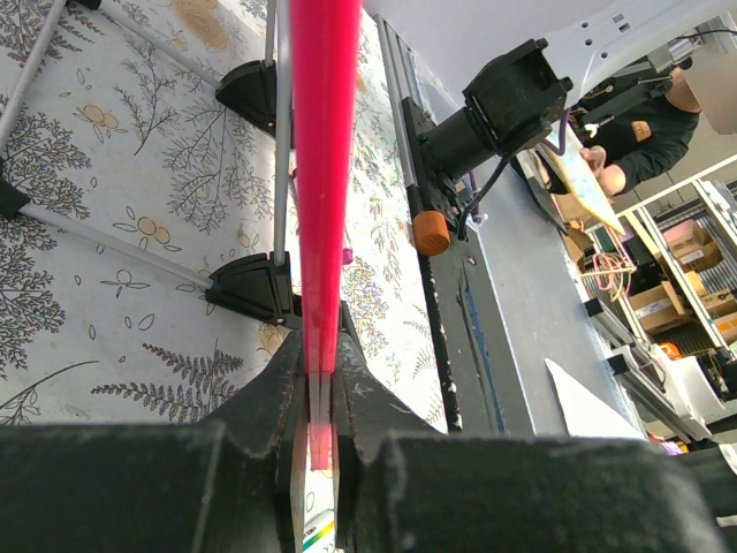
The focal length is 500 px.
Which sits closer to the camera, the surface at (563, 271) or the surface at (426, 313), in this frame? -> surface at (426, 313)
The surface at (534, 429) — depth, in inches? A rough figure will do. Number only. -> 18
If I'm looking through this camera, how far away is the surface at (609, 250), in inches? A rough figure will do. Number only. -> 155
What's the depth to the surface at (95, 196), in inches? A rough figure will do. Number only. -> 8
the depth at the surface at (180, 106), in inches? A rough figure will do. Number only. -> 11
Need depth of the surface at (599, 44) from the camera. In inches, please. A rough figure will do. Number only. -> 18
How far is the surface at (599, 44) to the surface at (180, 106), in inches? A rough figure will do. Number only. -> 15
